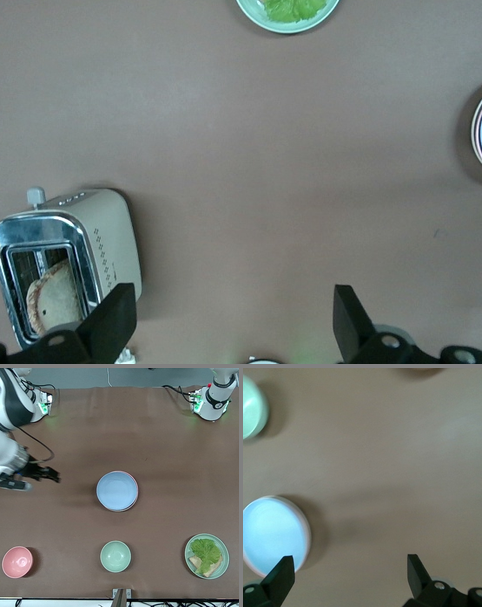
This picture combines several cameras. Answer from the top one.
### Give the depth of the surface at column 258, row 190 relative to the camera.
26.2in

### I'd like the distance from the camera to the surface at column 214, row 296.
28.3in

### So how far away from us is the surface at column 353, row 177 in this picture?
25.5in

### Depth estimate for the surface at column 453, row 71, please.
23.5in

### Compute the depth of the surface at column 379, row 153 in camera coordinates.
25.0in

